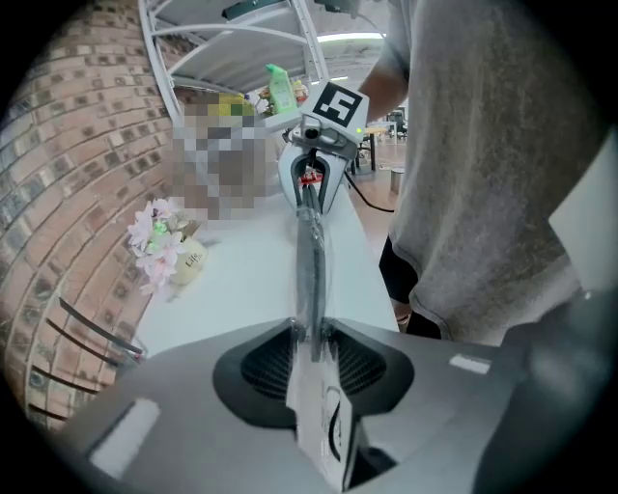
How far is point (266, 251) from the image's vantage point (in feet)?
1.035

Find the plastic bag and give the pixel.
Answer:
[324, 425]

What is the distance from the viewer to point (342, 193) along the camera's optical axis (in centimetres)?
42.6

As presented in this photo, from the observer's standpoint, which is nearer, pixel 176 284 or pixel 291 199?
pixel 291 199

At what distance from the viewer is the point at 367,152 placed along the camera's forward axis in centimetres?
310.5

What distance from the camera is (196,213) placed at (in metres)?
0.295

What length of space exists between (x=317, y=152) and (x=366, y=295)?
0.722 feet

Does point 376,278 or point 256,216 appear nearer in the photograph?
point 376,278

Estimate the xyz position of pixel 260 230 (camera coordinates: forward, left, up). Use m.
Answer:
(0.384, 0.131, 0.041)

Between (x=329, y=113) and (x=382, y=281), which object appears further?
(x=382, y=281)

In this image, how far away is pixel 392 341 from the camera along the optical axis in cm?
6.4

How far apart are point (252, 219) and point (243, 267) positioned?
0.200m

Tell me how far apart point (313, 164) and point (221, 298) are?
0.295 m

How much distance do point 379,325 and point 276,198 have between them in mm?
490

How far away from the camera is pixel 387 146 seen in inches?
143.25

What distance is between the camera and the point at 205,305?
0.805 feet

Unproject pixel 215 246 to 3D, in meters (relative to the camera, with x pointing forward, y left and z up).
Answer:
(0.388, 0.273, -0.004)

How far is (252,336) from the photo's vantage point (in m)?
0.075
